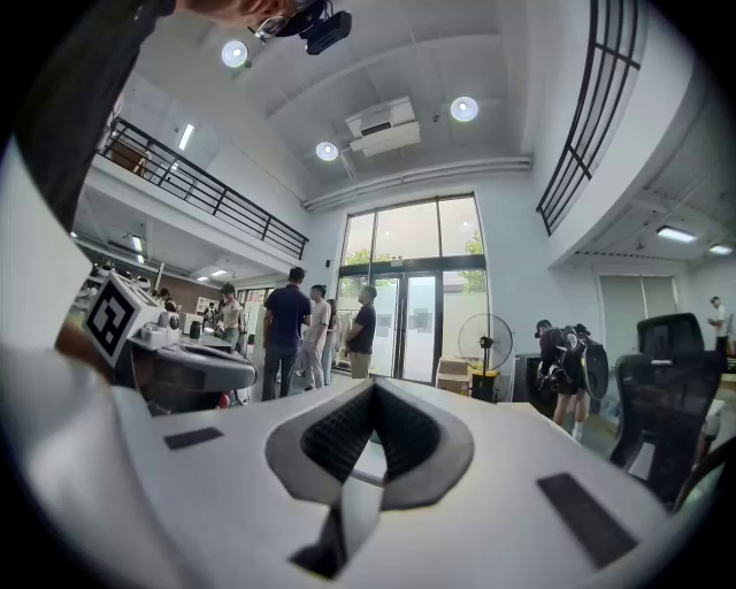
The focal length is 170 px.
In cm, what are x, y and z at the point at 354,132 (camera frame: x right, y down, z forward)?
(-40.2, -363.6, 316.6)

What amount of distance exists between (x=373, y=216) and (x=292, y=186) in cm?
258.7

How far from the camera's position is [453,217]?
12.738 feet

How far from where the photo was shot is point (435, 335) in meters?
3.42

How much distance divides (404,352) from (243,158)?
19.824ft

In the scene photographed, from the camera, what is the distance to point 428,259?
3.81m

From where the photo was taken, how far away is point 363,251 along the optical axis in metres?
4.59

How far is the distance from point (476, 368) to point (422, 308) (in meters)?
1.63

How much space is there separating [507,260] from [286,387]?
4.29 metres

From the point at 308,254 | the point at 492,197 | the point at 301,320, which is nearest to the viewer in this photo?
the point at 301,320

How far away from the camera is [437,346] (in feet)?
11.01

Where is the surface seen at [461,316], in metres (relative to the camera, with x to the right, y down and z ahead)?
(1.842, 0.530, 3.337)

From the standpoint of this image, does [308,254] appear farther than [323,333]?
Yes

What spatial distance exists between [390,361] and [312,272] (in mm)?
3157

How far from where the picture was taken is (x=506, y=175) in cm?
319.4

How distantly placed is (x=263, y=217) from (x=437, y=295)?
15.006 feet

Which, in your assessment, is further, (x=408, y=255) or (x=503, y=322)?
(x=408, y=255)

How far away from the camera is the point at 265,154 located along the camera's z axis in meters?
3.44

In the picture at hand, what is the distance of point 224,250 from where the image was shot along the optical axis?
3.04 metres

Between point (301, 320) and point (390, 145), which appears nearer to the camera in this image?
point (301, 320)

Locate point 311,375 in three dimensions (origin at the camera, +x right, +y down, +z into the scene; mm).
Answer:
(-993, 1371, 2577)

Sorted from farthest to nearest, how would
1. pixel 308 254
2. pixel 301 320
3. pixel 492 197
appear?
pixel 308 254
pixel 492 197
pixel 301 320

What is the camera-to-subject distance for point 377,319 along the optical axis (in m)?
4.00
